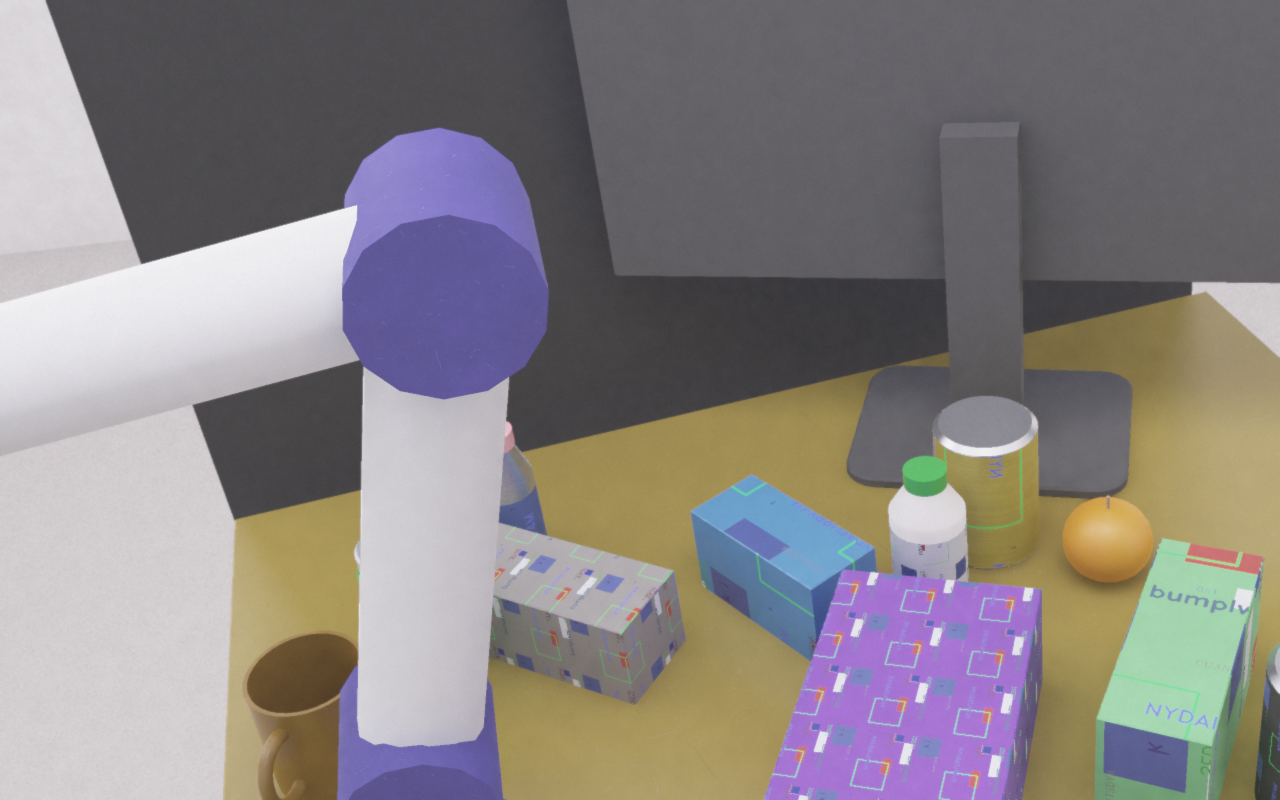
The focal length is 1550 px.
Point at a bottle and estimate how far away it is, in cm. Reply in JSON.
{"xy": [928, 524], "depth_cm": 106.7}
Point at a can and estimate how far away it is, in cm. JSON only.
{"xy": [992, 476], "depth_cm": 109.1}
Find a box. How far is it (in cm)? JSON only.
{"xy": [775, 559], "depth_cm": 107.4}
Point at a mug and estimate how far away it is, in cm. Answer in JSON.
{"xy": [303, 734], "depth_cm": 100.4}
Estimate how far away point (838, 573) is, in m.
1.055
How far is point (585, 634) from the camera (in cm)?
106.3
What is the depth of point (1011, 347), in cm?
119.9
